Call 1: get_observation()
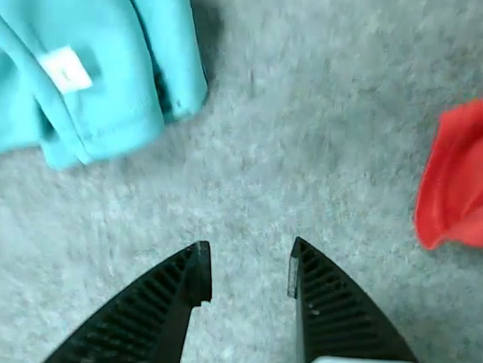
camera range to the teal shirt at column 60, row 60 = 16 centimeters.
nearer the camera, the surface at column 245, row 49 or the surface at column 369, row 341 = The surface at column 369, row 341.
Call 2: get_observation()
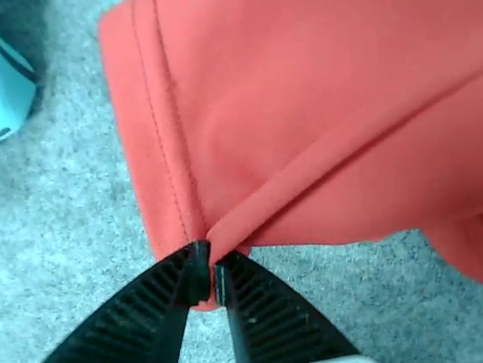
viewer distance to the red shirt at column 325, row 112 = 12 centimeters.
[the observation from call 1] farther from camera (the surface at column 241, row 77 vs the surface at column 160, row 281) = The surface at column 241, row 77.
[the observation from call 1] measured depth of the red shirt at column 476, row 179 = 20 centimeters.
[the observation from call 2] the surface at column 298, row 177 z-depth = 13 centimeters.
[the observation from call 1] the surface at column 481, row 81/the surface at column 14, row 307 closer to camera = The surface at column 481, row 81.
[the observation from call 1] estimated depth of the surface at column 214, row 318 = 22 centimeters.
